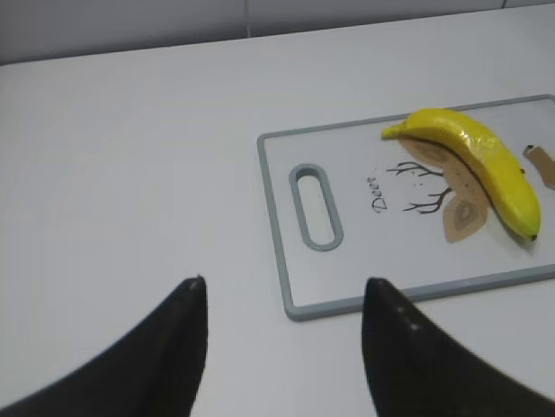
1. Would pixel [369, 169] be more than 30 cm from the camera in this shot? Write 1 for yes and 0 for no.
1
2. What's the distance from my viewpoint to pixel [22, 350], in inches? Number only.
14.9
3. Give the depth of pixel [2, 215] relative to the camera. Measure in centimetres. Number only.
46.9
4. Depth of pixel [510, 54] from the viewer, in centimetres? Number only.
58.1
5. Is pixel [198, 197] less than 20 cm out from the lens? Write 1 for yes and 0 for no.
0
